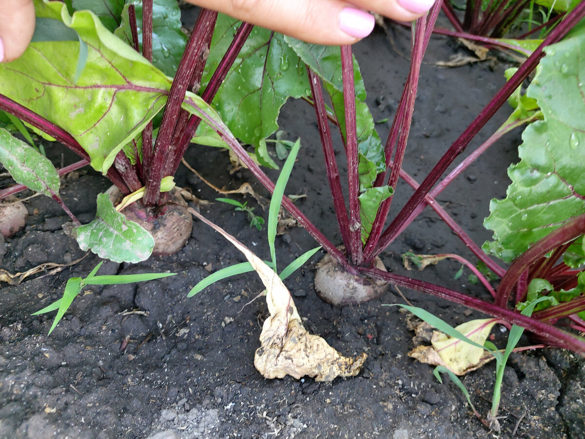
Seen from the camera, the blade of grass at (278,199) lies at a depth of 29 centimetres.
In this image, the depth of the green leaf at (363,123) is roughly 31 centimetres.
The camera sees the dark red stem at (402,131) at a depth of 31 centimetres.
The direct distance between the small beet root in soil at (345,283) and the green leaf at (363,123) works out to 12 centimetres.
